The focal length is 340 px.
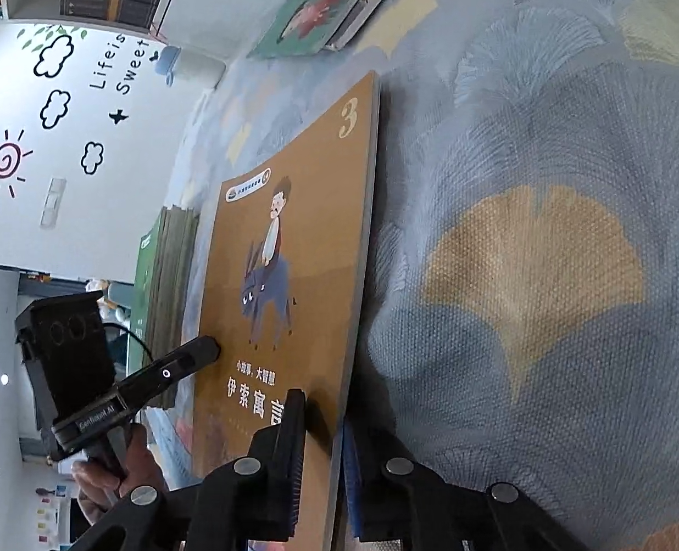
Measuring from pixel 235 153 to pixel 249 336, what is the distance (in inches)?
7.40

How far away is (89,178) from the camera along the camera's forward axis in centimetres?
130.9

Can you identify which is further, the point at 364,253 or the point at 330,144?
the point at 330,144

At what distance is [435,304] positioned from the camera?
0.095 meters

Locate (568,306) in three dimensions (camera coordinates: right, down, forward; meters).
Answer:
(0.052, 0.005, 0.064)

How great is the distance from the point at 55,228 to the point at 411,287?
1.798m

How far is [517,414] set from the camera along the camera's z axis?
0.068 m

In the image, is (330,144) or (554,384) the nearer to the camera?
(554,384)

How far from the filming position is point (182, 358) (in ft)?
0.669

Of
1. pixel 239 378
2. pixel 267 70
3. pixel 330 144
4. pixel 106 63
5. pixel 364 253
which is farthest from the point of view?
pixel 106 63

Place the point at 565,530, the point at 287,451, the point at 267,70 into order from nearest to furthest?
the point at 565,530 → the point at 287,451 → the point at 267,70

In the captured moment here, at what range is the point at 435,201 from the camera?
0.101 m

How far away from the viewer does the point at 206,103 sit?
60.7 centimetres

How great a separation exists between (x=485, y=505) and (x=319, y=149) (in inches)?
6.05

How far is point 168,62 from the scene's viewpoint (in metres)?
0.500

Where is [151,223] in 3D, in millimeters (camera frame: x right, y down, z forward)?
(-950, -288, 1525)

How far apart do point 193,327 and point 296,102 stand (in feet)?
0.711

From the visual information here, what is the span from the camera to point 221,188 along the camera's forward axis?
28.3 centimetres

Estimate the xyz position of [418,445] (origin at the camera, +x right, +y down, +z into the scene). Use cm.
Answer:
(2.4, 4.9, 8.9)

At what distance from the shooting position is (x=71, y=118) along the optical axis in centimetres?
121.3

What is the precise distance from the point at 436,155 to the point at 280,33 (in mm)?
252

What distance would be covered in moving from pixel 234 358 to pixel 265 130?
16.8 centimetres

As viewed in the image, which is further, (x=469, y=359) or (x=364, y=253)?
(x=364, y=253)
